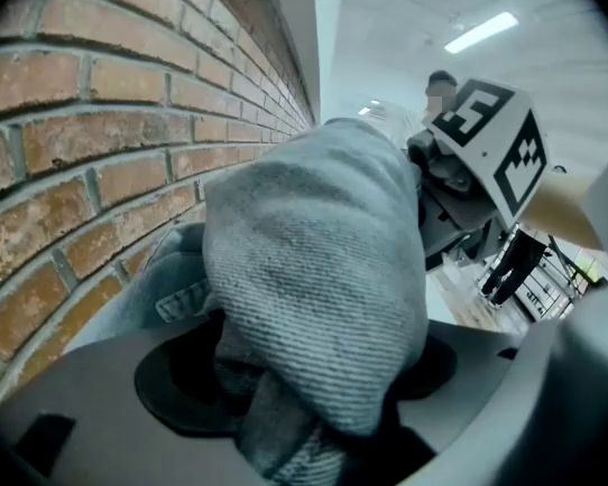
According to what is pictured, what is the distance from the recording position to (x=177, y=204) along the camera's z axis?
0.779 feet

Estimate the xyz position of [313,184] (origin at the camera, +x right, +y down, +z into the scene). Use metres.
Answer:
(0.005, -0.033, 0.090)

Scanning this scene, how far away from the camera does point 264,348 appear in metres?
0.062

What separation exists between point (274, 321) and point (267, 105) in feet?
2.230

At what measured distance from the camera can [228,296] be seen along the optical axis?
0.234 ft

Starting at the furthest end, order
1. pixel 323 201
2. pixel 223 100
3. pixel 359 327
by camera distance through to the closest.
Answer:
pixel 223 100, pixel 323 201, pixel 359 327

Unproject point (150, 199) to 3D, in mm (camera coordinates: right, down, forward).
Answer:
(-211, -57, 180)

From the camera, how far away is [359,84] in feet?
6.761

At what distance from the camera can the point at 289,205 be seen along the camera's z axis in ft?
0.282

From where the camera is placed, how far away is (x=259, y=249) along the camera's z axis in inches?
3.08

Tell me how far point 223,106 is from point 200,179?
16.6 cm

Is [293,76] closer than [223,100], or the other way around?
[223,100]

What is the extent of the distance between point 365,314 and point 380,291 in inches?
0.51

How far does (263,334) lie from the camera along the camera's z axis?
6.3 cm

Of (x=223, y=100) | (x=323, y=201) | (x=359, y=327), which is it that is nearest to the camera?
(x=359, y=327)

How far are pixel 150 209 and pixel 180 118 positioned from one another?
0.472 feet

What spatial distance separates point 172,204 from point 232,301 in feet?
0.826

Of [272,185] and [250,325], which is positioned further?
[272,185]

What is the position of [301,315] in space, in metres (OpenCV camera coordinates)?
(-0.001, 0.029, 0.066)

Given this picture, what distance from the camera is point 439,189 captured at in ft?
0.348

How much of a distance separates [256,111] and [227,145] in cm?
19.8

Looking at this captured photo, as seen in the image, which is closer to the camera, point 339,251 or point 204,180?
point 339,251

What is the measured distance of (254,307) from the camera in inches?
2.65
